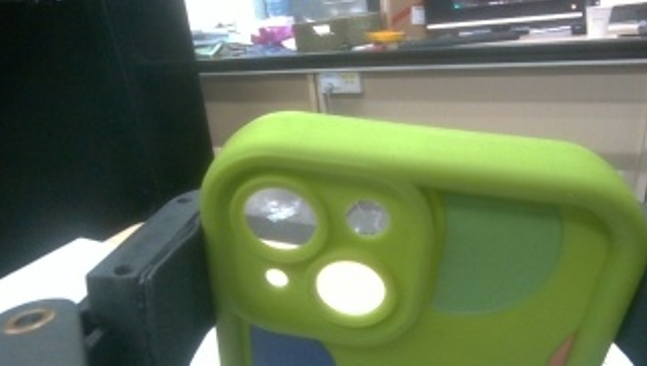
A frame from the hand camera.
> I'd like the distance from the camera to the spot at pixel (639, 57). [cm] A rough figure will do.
106 centimetres.
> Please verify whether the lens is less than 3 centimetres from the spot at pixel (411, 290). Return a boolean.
False
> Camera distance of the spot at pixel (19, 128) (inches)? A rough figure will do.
50 inches.
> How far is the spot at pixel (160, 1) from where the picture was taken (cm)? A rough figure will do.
139 centimetres.
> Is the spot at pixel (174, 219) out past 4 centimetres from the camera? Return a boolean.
True
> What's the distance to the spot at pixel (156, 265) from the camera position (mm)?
71 millimetres.
